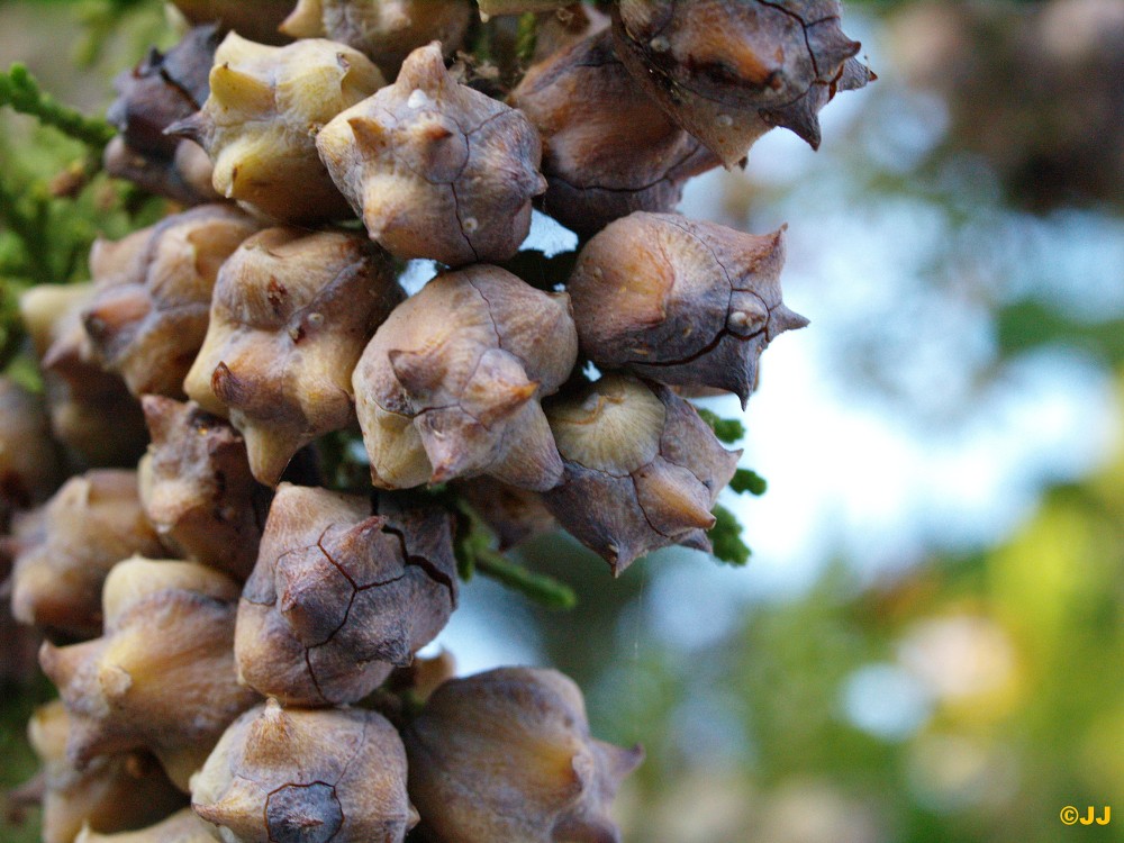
Question: How much distance separates the camera from the dried cone at (290, 338)? I need it in meters. Return JSON.
Answer: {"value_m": 0.11}

